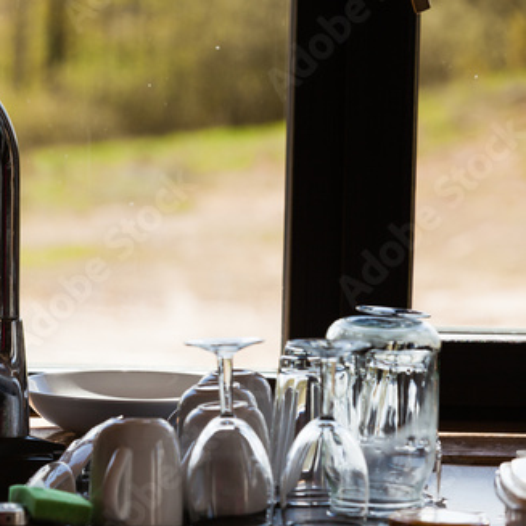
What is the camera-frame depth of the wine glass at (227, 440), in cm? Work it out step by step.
Opposite edges: (229, 339), (228, 521)
True span parallel to the image plane ≈ 17.0 cm
Span in pixels = √((229 - 228)² + (521 - 339)²) = 182 px
Focal length ≈ 2500 px
Depth = focal length × true span / span in pixels = 2500 × 17.0 / 182 = 233.5 cm
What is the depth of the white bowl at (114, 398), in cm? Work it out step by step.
Opposite edges: (28, 387), (198, 381)
True span parallel to the image plane ≈ 19.3 cm
Span in pixels = √((198 - 28)² + (387 - 381)²) = 170 px
Depth = focal length × true span / span in pixels = 2500 × 19.3 / 170 = 283.8 cm
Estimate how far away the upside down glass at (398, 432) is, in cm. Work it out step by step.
Opposite edges: (398, 349), (398, 510)
True span parallel to the image plane ≈ 15.7 cm
Span in pixels = 510 - 349 = 161 px
Depth = focal length × true span / span in pixels = 2500 × 15.7 / 161 = 243.8 cm
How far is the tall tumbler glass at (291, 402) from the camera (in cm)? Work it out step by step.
Opposite edges: (288, 341), (278, 484)
True span parallel to the image plane ≈ 14.2 cm
Span in pixels = √((288 - 278)² + (484 - 341)²) = 143 px
Depth = focal length × true span / span in pixels = 2500 × 14.2 / 143 = 248.3 cm
